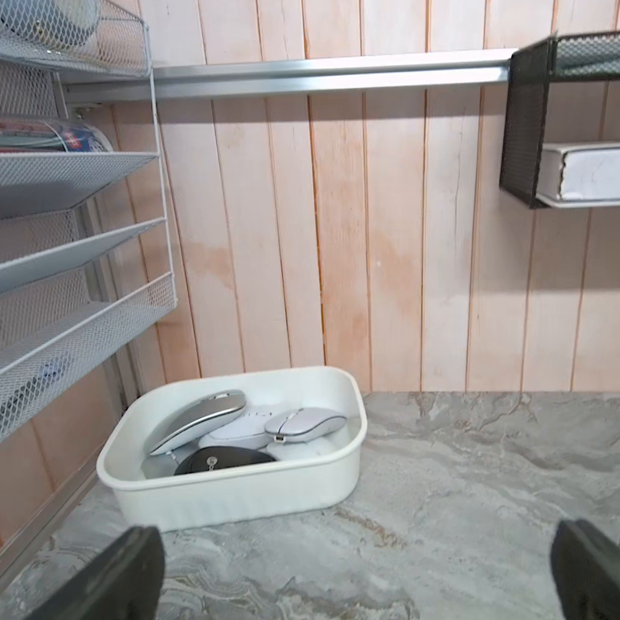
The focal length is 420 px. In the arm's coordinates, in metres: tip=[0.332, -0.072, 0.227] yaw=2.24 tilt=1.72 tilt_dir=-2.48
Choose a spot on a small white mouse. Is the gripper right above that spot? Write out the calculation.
Small white mouse: pixel (300, 425)
Spot straight below the gripper: below the image
Error right in the image ≈ -0.070 m
Error up in the image ≈ 0.317 m
Image right, in the arm's axes = (cos(yaw), sin(yaw)) = (cos(2.24), sin(2.24)) = (-0.620, 0.784)
Image up, in the arm's axes = (-sin(yaw), cos(yaw)) = (-0.784, -0.620)
Move = error right × image right + error up × image up = -0.070 × (-0.620, 0.784) + 0.317 × (-0.784, -0.620) = (-0.205, -0.251) m
Goal = tip + move = (0.332, -0.072) + (-0.205, -0.251) = (0.127, -0.323) m
Length of the move = √((-0.205)² + (-0.251)²) = 0.324 m
Lined up (within 0.02 m)? 0.324 ≥ 0.02, so no
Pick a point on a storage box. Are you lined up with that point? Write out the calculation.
Storage box: pixel (210, 498)
Spot straight below the gripper: below the image
Error right in the image ≈ -0.136 m
Error up in the image ≈ 0.218 m
Image right, in the arm's axes = (cos(yaw), sin(yaw)) = (cos(2.24), sin(2.24)) = (-0.620, 0.784)
Image up, in the arm's axes = (-sin(yaw), cos(yaw)) = (-0.784, -0.620)
Move = error right × image right + error up × image up = -0.136 × (-0.620, 0.784) + 0.218 × (-0.784, -0.620) = (-0.087, -0.242) m
Goal = tip + move = (0.332, -0.072) + (-0.087, -0.242) = (0.245, -0.314) m
Length of the move = √((-0.087)² + (-0.242)²) = 0.257 m
Lined up (within 0.02 m)? 0.257 ≥ 0.02, so no
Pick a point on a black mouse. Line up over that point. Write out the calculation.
Black mouse: pixel (218, 456)
Spot straight below the gripper: below the image
Error right in the image ≈ -0.140 m
Error up in the image ≈ 0.258 m
Image right, in the arm's axes = (cos(yaw), sin(yaw)) = (cos(2.24), sin(2.24)) = (-0.620, 0.784)
Image up, in the arm's axes = (-sin(yaw), cos(yaw)) = (-0.784, -0.620)
Move = error right × image right + error up × image up = -0.140 × (-0.620, 0.784) + 0.258 × (-0.784, -0.620) = (-0.115, -0.270) m
Goal = tip + move = (0.332, -0.072) + (-0.115, -0.270) = (0.217, -0.342) m
Length of the move = √((-0.115)² + (-0.270)²) = 0.293 m
Lined up before moving (within 0.02 m)? 0.293 ≥ 0.02, so no
